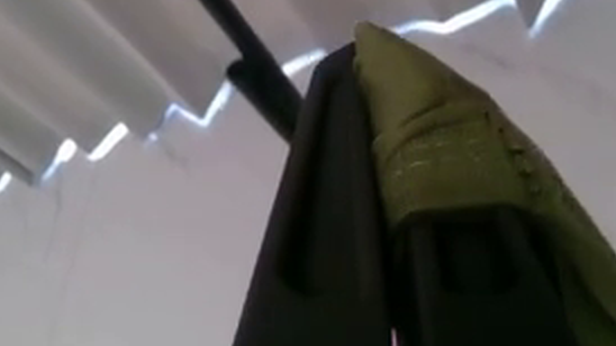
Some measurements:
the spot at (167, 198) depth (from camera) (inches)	67.2
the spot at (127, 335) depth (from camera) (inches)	61.7
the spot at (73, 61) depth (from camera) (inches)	64.6
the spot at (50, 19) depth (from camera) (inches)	61.0
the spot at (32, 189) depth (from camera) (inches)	76.5
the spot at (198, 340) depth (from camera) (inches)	58.0
